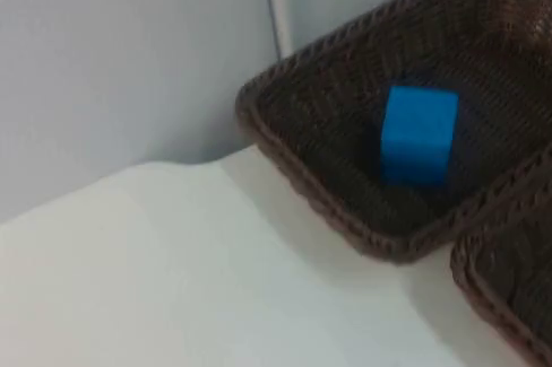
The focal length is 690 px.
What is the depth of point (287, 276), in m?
0.510
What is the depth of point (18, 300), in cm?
50.4
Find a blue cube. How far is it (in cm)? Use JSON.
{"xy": [419, 130], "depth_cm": 48.3}
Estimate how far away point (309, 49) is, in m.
0.523
